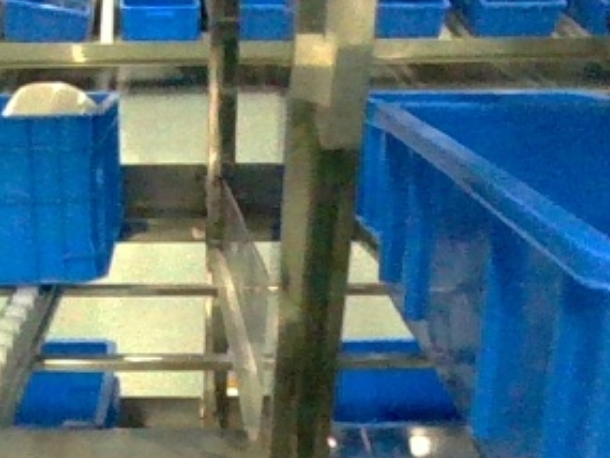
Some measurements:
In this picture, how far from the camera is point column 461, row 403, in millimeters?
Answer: Measured from the camera, point column 461, row 403 is 574 millimeters away.
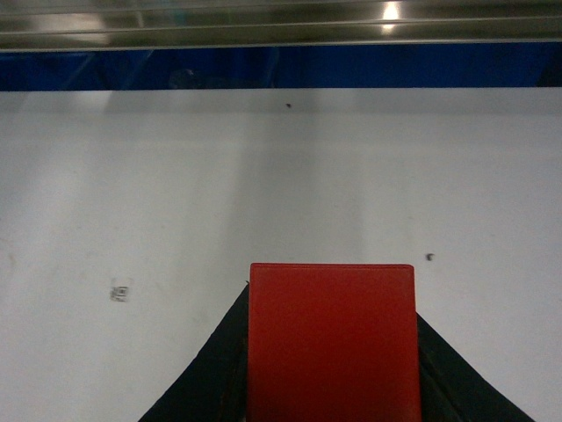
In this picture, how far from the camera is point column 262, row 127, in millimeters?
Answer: Measured from the camera, point column 262, row 127 is 355 millimeters away.
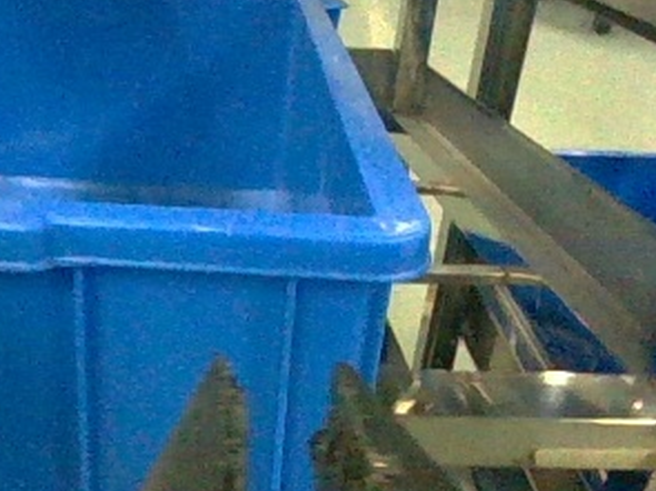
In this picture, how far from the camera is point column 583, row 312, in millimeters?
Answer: Measured from the camera, point column 583, row 312 is 649 millimeters away.
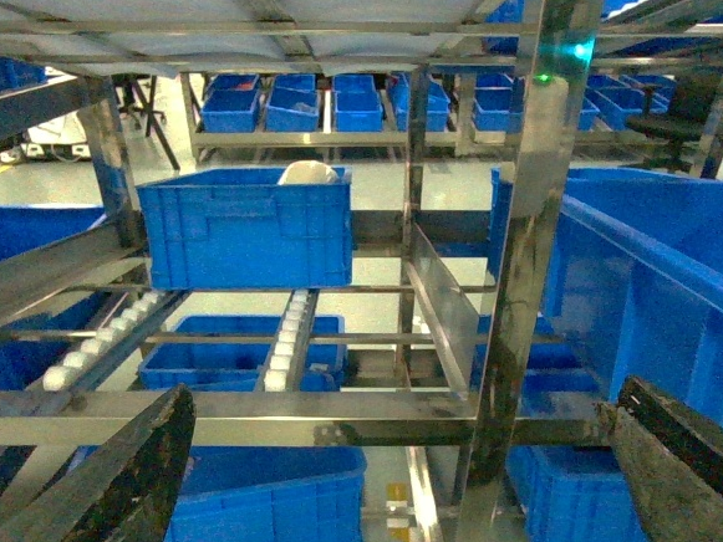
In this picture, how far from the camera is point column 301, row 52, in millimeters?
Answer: Measured from the camera, point column 301, row 52 is 725 millimeters away.
